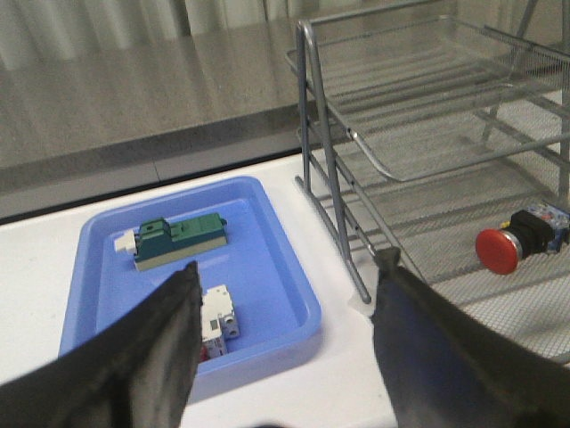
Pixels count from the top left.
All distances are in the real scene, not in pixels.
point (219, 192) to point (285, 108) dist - 0.180 metres
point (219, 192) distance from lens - 0.663 metres
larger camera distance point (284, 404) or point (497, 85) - point (497, 85)
